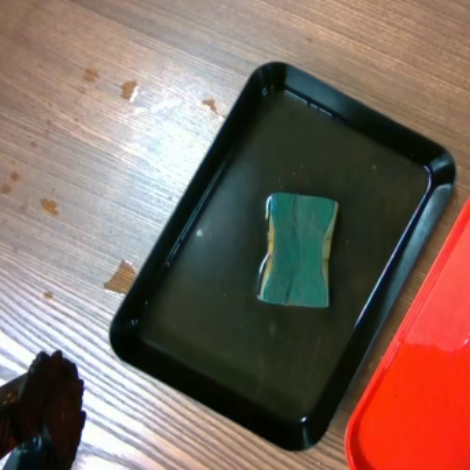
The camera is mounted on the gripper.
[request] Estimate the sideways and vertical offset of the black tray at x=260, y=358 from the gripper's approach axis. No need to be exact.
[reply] You'd move 1in left and 8in down.
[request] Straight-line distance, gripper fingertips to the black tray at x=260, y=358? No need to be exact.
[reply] About 12in from the black tray at x=260, y=358.
